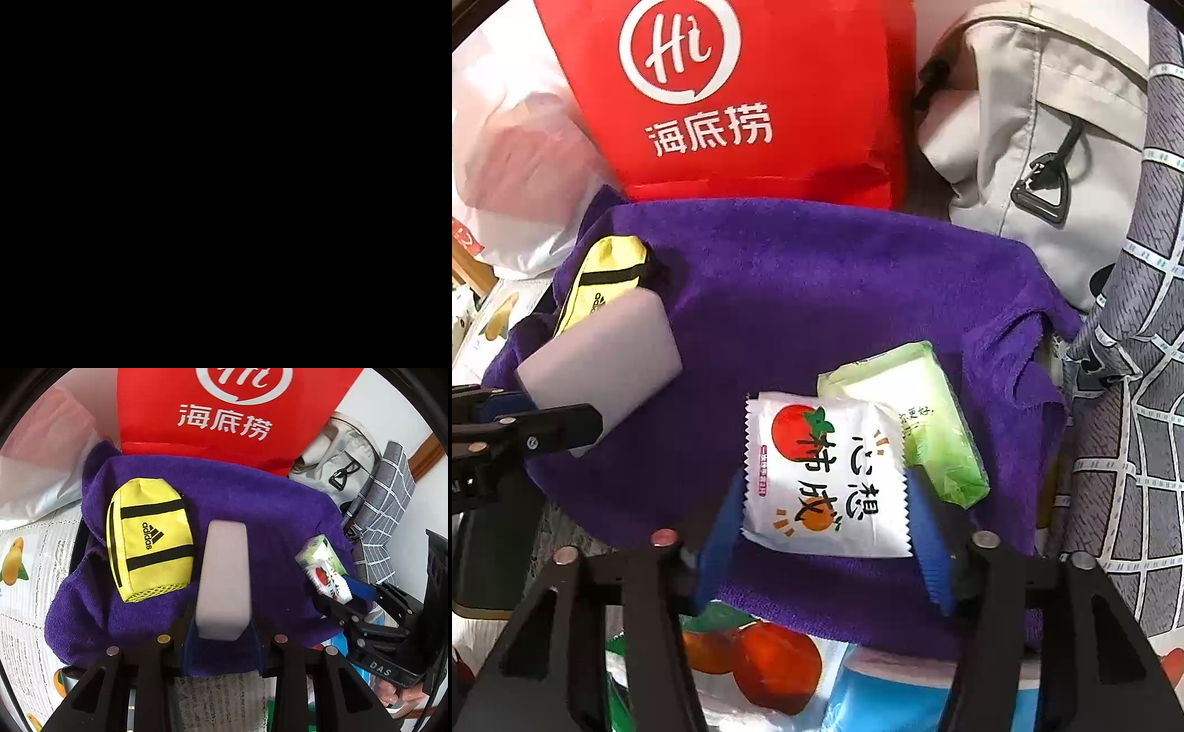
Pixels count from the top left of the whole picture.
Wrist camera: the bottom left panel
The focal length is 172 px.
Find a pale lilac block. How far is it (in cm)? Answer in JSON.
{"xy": [224, 581], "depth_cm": 10.3}
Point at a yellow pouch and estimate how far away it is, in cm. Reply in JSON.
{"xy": [149, 538], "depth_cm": 13.6}
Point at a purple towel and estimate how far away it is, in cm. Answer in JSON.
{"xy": [252, 502], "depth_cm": 20.9}
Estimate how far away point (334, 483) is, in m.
0.211
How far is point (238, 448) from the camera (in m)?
0.165
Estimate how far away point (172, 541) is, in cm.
14.0
